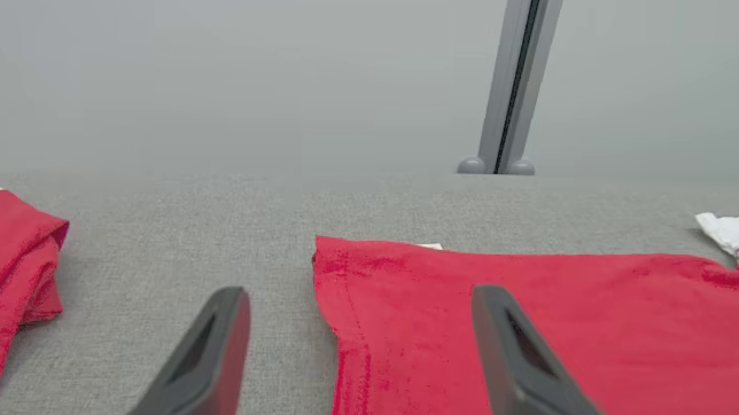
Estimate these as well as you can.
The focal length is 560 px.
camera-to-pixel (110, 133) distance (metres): 0.771
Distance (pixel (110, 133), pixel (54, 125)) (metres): 0.073
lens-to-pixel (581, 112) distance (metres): 0.790
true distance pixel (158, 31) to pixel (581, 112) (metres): 0.562
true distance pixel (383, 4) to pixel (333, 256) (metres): 0.498
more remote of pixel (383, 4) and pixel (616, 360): pixel (383, 4)
